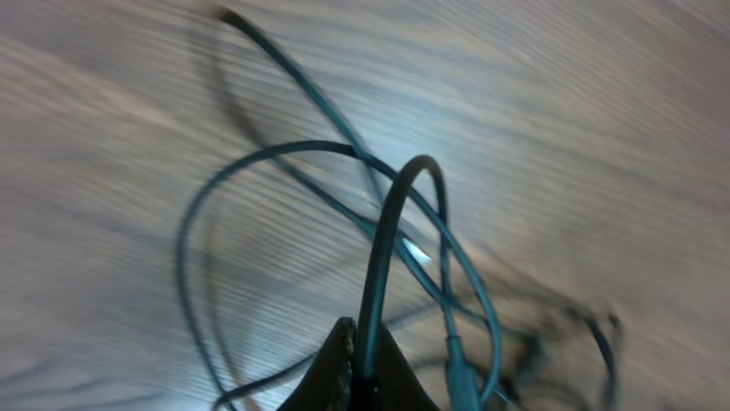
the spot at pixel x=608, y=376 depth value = 281 mm
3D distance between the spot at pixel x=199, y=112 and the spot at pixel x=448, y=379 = 235 mm
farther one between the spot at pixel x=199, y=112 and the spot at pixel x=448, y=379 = the spot at pixel x=448, y=379
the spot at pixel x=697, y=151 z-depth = 276 mm
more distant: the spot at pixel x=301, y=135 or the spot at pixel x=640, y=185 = the spot at pixel x=640, y=185
